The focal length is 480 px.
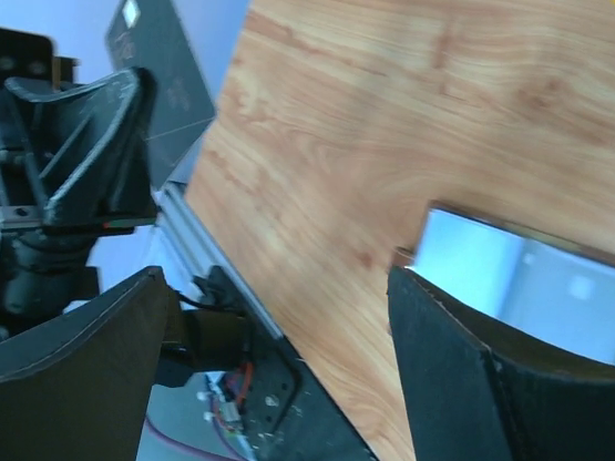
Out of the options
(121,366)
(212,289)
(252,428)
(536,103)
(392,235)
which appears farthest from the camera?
(212,289)

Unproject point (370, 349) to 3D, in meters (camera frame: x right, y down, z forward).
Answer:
(0.048, 0.092, 0.373)

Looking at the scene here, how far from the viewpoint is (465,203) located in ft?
1.061

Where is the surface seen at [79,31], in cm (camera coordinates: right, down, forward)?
(-26.9, -23.4, 53.6)

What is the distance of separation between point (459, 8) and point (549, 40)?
0.077 m

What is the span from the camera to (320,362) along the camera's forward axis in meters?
0.416

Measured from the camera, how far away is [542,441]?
0.211ft

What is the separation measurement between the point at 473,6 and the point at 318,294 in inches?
10.04

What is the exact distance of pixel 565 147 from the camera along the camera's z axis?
27.9 centimetres

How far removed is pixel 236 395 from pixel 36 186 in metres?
0.334

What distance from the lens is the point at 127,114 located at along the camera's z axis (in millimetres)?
194

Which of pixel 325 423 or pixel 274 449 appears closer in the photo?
pixel 325 423

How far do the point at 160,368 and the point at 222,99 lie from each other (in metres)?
0.354

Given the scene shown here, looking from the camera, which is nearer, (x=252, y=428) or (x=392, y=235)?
(x=392, y=235)

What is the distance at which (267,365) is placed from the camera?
1.501 ft

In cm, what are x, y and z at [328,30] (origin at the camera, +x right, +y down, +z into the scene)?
(1.9, -19.2, 45.5)

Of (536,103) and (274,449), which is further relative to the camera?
(274,449)

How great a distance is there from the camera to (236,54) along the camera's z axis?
1.942 feet

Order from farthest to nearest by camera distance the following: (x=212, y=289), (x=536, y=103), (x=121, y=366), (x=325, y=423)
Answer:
(x=212, y=289) → (x=325, y=423) → (x=536, y=103) → (x=121, y=366)

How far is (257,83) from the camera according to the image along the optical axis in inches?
21.49

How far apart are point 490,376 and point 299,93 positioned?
43.4cm

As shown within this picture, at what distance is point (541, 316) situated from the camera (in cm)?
26.9

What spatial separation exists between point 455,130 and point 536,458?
29.6 cm
